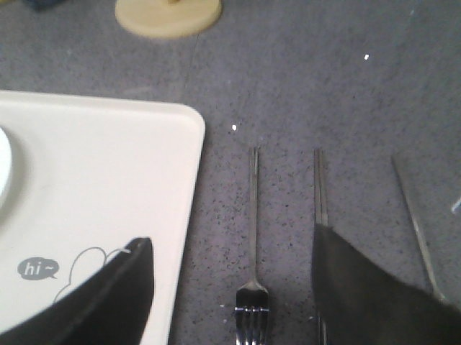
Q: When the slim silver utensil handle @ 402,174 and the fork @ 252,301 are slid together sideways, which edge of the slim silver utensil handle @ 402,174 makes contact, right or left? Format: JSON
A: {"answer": "left"}
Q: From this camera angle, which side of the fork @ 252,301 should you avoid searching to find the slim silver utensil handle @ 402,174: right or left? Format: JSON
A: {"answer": "left"}
